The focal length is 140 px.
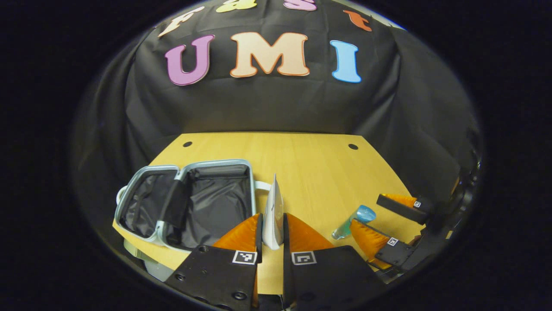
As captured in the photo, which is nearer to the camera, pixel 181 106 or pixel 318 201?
pixel 318 201

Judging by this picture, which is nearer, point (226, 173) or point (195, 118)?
point (226, 173)

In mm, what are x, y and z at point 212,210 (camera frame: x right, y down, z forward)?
(-169, 157, 318)

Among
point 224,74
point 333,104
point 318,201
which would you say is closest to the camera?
point 318,201

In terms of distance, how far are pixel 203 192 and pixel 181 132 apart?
53.9 centimetres

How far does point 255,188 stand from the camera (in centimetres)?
34.8

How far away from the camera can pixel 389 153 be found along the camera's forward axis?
69.8 cm

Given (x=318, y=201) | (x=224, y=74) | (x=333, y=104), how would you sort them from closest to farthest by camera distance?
(x=318, y=201) → (x=224, y=74) → (x=333, y=104)

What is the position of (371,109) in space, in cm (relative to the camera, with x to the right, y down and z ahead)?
(54.4, -31.6, 59.8)

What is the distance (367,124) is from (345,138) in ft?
0.607

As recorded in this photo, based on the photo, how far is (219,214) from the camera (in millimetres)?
311

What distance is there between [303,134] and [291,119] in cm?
11.5

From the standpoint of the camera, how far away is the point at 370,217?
174 mm

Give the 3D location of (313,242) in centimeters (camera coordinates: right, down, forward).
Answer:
(2.8, 7.0, 8.1)

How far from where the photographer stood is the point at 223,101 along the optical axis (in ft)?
1.851

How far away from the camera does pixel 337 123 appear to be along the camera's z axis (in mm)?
670

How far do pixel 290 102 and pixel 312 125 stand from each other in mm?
184

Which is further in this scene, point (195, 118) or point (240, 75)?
point (195, 118)

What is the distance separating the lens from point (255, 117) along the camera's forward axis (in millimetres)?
636

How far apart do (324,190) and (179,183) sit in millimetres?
426

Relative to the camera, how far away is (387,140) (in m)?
0.661

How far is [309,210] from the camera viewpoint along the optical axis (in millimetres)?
334

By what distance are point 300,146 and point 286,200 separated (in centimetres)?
31.1
